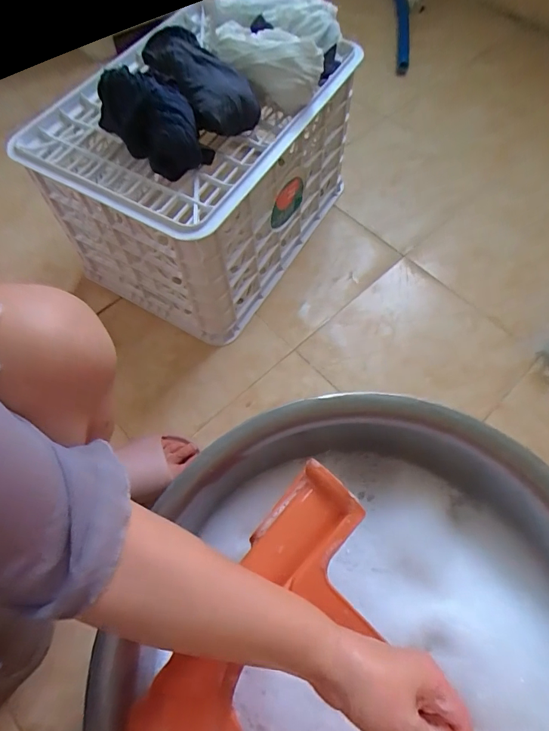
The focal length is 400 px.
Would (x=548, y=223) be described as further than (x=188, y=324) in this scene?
Yes

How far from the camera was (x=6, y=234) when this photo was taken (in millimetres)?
743

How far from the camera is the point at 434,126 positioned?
91.0 centimetres

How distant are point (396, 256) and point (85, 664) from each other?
2.650ft

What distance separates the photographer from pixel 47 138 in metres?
0.566

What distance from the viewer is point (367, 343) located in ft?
2.328

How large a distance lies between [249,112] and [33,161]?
28.7 centimetres

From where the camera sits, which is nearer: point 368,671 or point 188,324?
point 368,671

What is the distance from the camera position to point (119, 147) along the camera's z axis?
1.845 feet

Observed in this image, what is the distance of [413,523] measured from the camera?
1.776ft

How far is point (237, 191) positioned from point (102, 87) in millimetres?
218

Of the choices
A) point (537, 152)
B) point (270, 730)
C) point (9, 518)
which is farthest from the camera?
point (537, 152)

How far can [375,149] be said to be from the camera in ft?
2.825

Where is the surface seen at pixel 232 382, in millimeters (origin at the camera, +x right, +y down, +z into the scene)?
(-67, 27, 644)

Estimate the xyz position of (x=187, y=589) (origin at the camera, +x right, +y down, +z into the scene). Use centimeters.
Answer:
(-5.8, 14.9, 26.8)

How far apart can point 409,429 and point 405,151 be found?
672 mm

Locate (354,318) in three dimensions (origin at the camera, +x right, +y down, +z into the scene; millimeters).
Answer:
(144, -84, 724)

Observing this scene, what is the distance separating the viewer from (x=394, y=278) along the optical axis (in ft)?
2.480

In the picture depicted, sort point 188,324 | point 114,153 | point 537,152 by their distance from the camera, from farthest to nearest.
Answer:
point 537,152 → point 188,324 → point 114,153

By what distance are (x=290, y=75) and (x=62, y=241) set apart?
0.495 m

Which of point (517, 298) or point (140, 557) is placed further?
point (517, 298)

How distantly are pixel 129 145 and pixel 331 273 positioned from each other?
1.353 feet

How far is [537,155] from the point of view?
1.000 m
